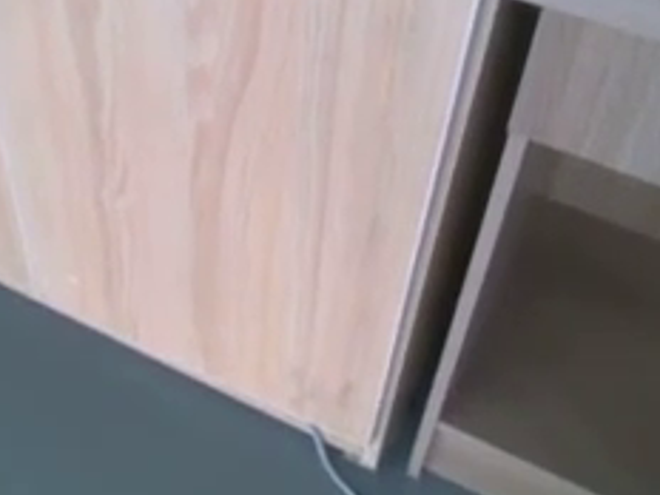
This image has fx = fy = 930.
What's the z-distance of the spot at pixel (x=487, y=445) from the camera (cm)? Answer: Measured from the camera, the spot at pixel (x=487, y=445) is 102.5 cm away.
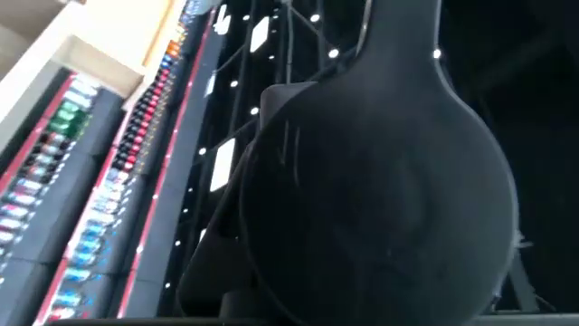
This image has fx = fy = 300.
What's the z-distance of the spot at pixel (x=116, y=30) from the camera (cm)? Answer: Measured from the camera, the spot at pixel (x=116, y=30) is 81.1 cm away.
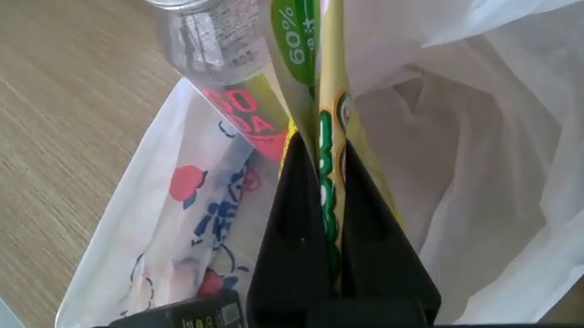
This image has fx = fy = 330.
What's the z-distance of the spot at pixel (x=449, y=220) from the camera (cm)? Answer: Measured from the camera, the spot at pixel (x=449, y=220) is 23.4 cm away.
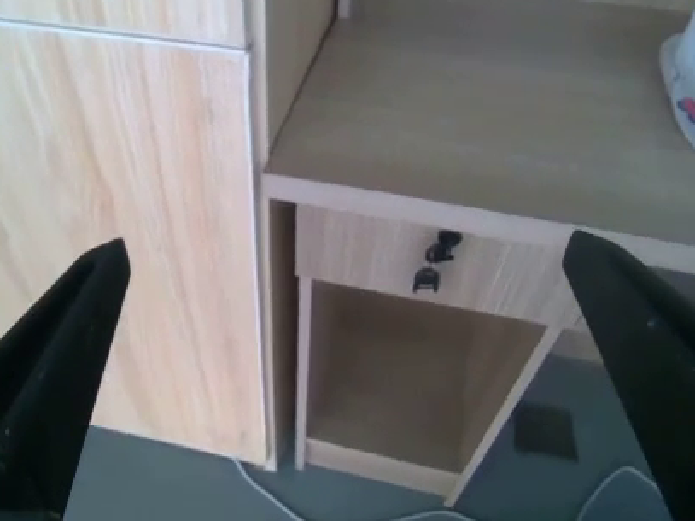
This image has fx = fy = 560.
What's the z-distance of the spot at pixel (x=74, y=77) from the camera (cm)? Answer: Measured from the camera, the spot at pixel (x=74, y=77) is 46.1 cm away.
